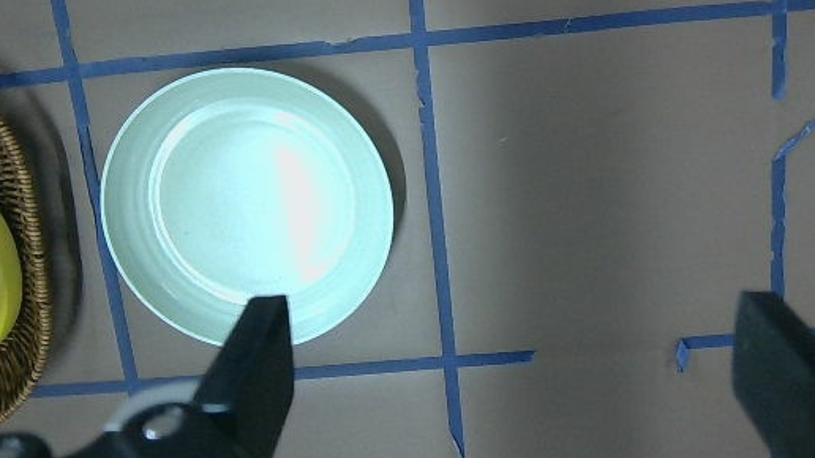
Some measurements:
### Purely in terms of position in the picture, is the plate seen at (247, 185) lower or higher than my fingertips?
higher

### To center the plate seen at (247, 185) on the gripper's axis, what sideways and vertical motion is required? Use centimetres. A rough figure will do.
16 cm to the left, then 7 cm down

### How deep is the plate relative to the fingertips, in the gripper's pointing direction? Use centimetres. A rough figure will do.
about 34 cm

